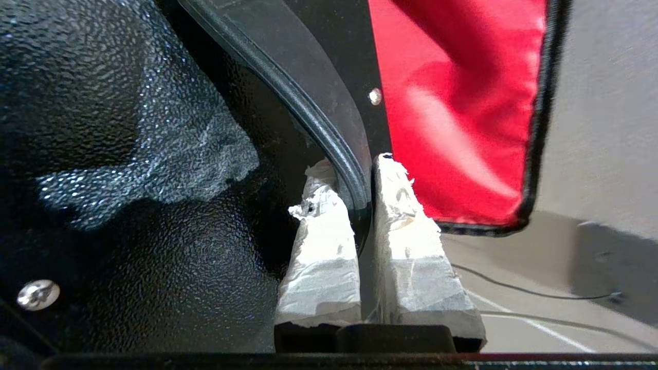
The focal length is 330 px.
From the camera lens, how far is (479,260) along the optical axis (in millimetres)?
482

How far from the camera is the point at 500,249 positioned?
1.402 ft

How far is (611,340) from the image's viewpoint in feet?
1.412

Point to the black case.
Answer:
[128, 154]
